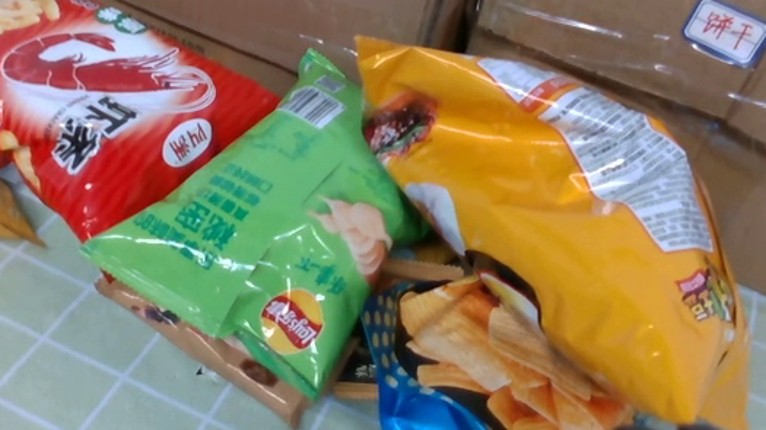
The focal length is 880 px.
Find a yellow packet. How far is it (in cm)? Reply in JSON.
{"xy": [568, 194], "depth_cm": 37.5}
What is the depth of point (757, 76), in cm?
43.8
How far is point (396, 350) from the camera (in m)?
0.390
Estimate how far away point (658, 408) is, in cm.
31.0
